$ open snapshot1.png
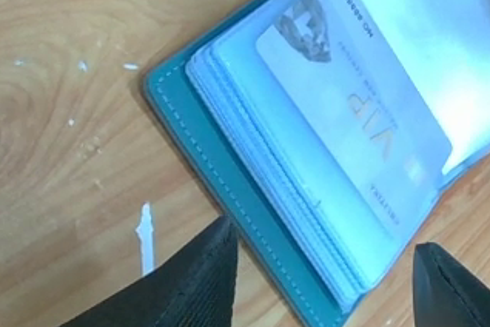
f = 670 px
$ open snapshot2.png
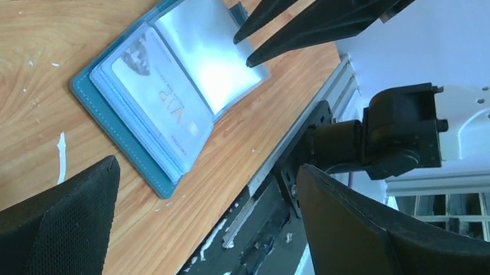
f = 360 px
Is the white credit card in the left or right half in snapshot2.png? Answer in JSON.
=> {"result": "left"}
